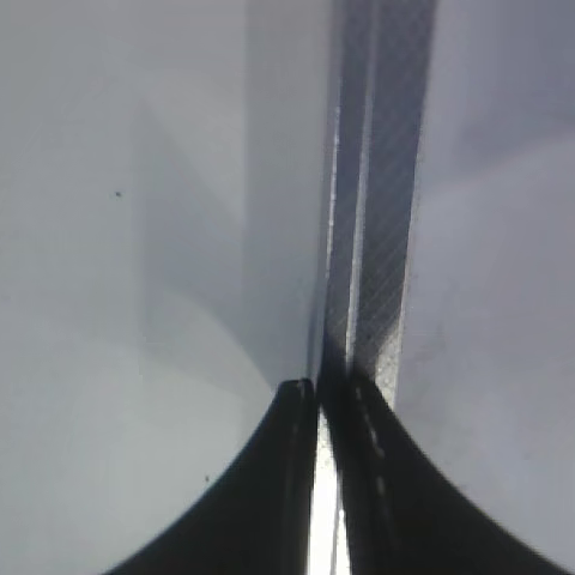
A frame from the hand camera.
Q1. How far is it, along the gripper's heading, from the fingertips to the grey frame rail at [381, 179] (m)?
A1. 0.021 m.

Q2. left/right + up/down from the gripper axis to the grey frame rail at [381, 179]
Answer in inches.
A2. Right: 0.4 in, up: 1.9 in.

